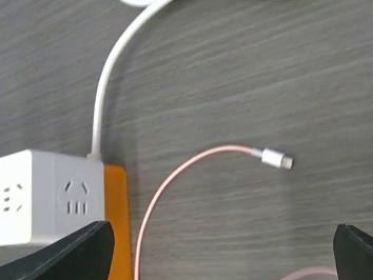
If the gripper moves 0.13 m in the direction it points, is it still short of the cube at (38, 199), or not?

no

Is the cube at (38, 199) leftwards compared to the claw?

yes

